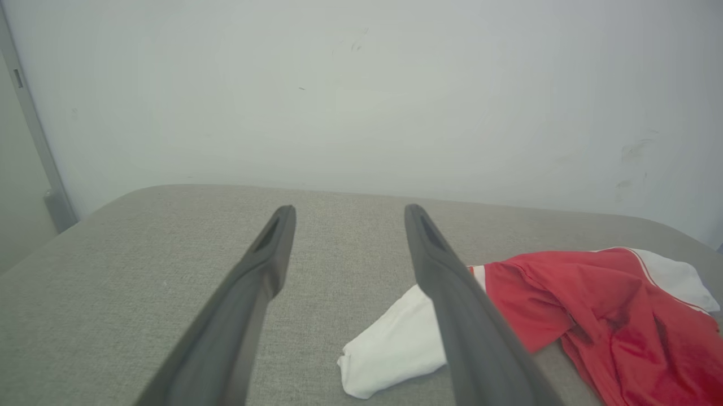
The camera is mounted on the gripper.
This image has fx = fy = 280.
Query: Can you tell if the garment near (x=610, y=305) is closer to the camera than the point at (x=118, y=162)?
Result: Yes.
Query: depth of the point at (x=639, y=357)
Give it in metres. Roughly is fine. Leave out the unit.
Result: 0.23
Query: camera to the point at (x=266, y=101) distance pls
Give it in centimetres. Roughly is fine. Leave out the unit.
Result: 60
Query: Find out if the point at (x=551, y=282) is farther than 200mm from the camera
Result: Yes.
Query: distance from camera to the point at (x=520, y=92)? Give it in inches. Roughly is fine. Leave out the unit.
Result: 24
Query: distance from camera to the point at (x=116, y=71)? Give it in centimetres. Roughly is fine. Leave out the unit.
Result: 56
